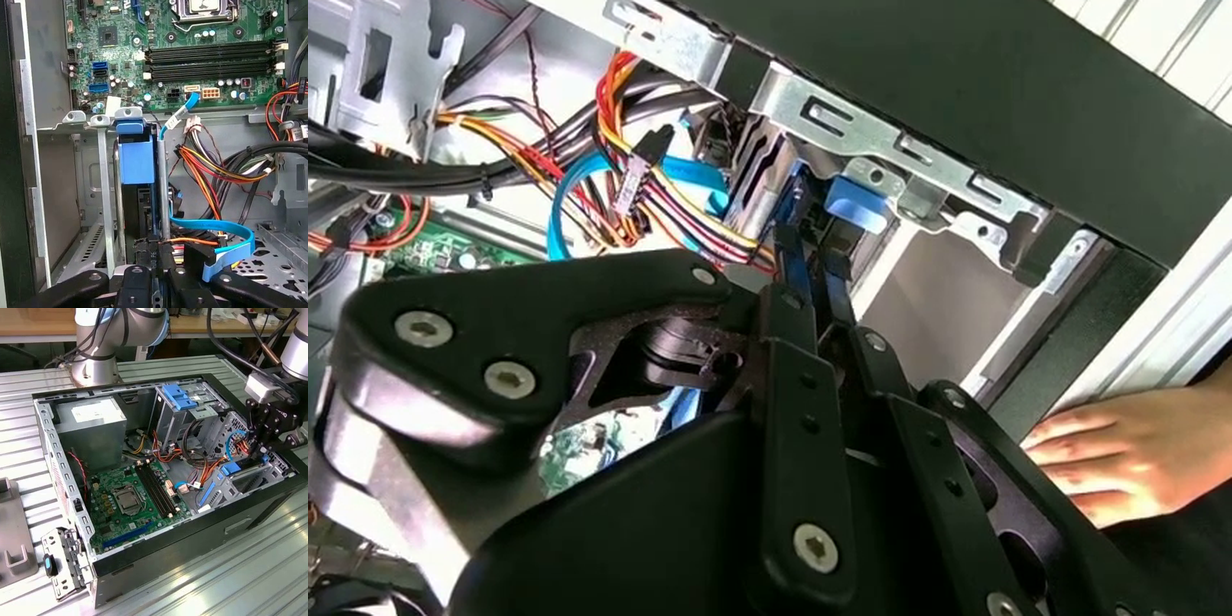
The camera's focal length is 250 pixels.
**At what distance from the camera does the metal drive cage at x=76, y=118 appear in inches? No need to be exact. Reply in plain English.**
6 inches from the camera.

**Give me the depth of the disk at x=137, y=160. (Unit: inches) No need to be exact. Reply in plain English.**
Its depth is about 6 inches.

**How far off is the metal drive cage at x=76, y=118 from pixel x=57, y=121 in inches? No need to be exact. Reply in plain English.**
Straight line: 4 inches.

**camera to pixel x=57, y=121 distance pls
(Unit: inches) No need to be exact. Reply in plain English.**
Maybe 10 inches.

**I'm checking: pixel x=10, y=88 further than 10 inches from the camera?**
nope

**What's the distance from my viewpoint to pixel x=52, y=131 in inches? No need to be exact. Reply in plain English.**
7 inches.

